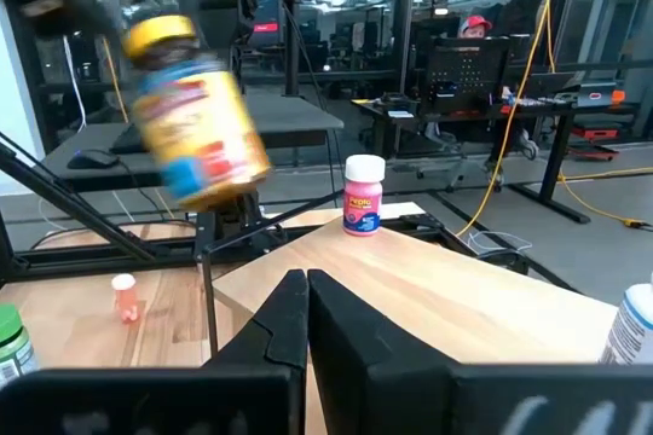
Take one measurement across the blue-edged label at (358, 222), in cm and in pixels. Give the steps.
Actual span ≈ 3.6 cm
Endpoints: (344, 222), (379, 222)
Span in pixels = 379 - 344 = 35 px
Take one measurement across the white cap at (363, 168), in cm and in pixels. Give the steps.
Actual span ≈ 3.8 cm
Endpoints: (346, 168), (385, 168)
Span in pixels = 385 - 346 = 39 px
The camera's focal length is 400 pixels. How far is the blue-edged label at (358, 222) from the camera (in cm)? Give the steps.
Depth = focal length × actual span / span in pixels = 400 × 3.6 / 35 = 41.1 cm
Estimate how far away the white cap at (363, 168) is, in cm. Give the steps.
Depth = focal length × actual span / span in pixels = 400 × 3.8 / 39 = 39.0 cm
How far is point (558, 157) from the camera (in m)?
2.81
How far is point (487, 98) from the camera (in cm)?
222.5
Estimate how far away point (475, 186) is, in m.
3.20
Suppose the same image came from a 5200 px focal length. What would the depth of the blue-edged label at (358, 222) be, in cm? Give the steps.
Depth = focal length × actual span / span in pixels = 5200 × 3.6 / 35 = 534.9 cm
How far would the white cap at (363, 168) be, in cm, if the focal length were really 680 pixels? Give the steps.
Depth = focal length × actual span / span in pixels = 680 × 3.8 / 39 = 66.3 cm
